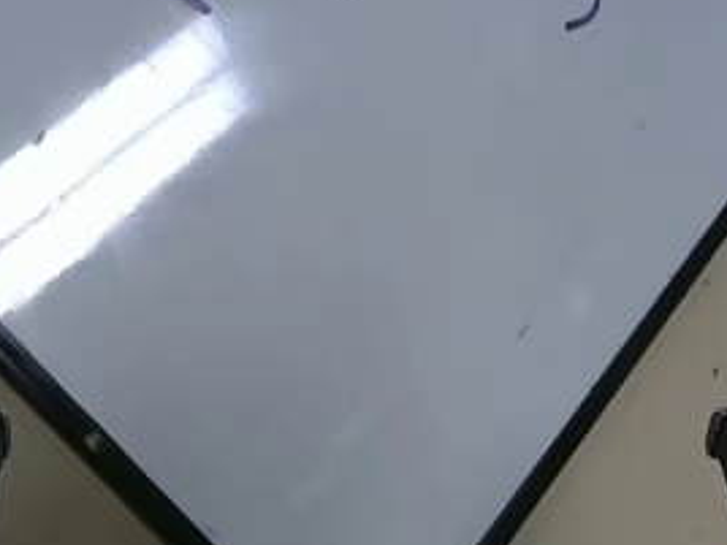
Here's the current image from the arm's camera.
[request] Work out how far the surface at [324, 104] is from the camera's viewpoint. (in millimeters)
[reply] I'd estimate 174 mm.
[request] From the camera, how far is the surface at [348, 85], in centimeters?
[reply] Roughly 17.8 cm.
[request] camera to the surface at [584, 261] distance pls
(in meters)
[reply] Around 0.191 m.
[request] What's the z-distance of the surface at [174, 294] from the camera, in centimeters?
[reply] Looks like 15.0 cm.
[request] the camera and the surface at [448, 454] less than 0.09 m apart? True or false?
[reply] False.
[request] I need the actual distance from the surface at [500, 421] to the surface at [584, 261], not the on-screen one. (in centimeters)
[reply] Just about 3.8 cm.
